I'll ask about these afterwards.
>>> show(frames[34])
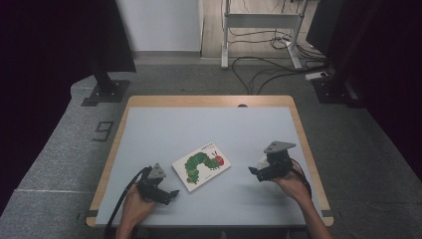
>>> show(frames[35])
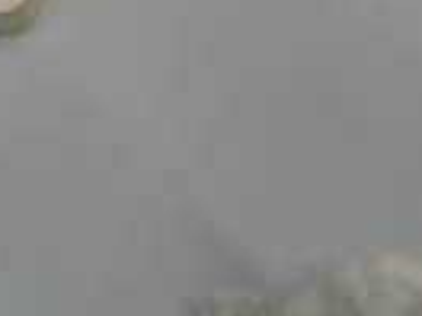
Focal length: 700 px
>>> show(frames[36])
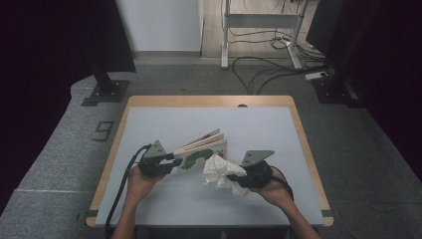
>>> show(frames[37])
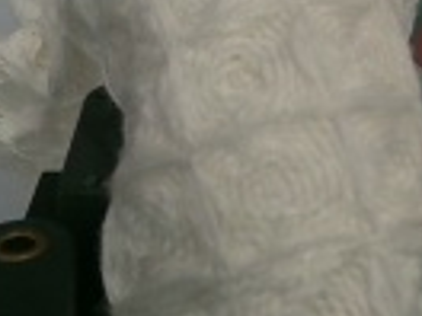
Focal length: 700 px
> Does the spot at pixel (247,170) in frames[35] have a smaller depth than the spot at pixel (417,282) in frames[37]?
no
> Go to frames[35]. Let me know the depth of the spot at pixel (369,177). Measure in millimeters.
approx. 177mm
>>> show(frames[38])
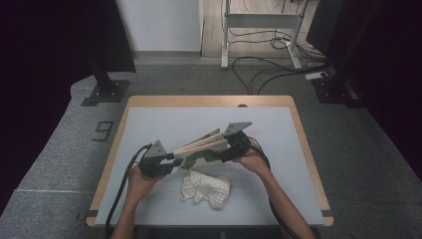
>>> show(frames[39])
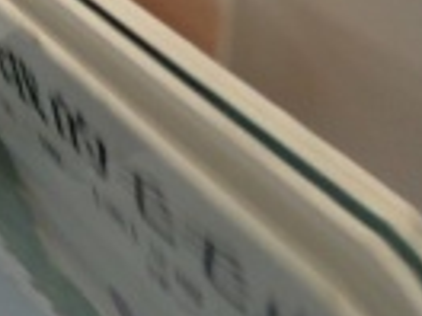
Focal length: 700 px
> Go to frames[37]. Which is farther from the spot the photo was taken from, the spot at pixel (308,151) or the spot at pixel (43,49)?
the spot at pixel (43,49)
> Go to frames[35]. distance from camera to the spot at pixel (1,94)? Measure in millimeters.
approx. 178mm
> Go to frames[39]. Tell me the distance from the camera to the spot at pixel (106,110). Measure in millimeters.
approx. 63mm
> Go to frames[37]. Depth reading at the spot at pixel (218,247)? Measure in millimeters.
approx. 63mm
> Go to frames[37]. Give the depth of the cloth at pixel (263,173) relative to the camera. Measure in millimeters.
approx. 64mm
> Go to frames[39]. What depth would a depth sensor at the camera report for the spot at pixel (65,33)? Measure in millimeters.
approx. 63mm
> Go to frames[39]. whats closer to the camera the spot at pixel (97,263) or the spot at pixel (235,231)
the spot at pixel (235,231)
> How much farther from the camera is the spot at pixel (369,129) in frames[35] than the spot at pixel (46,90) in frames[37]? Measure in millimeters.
54mm
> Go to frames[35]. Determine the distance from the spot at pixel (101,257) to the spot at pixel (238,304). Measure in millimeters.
approx. 33mm
